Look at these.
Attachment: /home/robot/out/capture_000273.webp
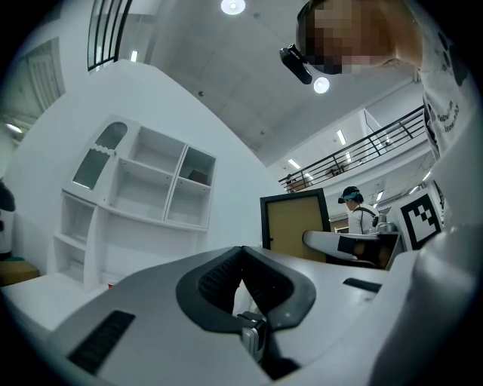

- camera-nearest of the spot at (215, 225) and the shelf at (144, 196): The shelf at (144, 196)
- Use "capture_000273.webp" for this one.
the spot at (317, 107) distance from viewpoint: 279 centimeters
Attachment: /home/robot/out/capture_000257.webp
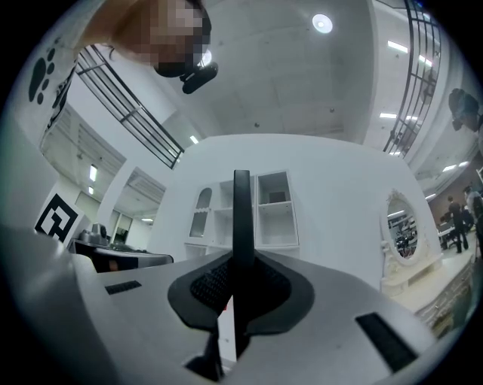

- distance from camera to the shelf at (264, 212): 98 centimeters
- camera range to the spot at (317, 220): 90 centimeters
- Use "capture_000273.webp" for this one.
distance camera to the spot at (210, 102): 310 centimeters
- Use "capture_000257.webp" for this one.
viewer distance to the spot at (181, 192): 184 centimeters
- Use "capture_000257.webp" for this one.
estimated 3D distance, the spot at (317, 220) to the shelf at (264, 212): 49 centimeters
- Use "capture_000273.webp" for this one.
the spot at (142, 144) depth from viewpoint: 77 centimeters
